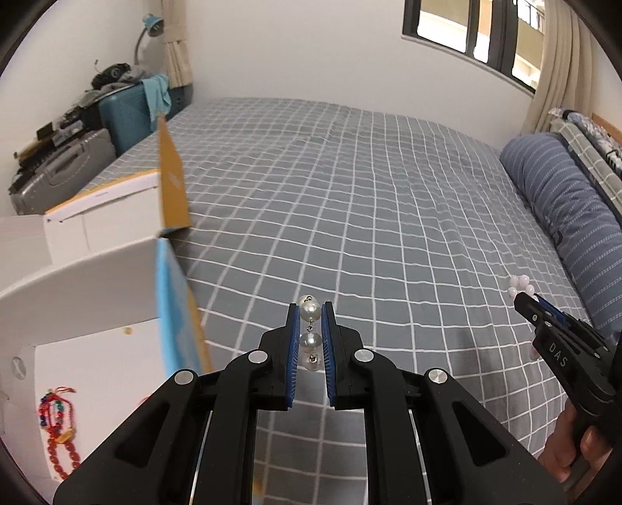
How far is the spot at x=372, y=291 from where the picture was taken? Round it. 31 cm
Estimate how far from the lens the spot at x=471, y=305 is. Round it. 30 cm
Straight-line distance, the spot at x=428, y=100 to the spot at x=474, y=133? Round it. 27 cm
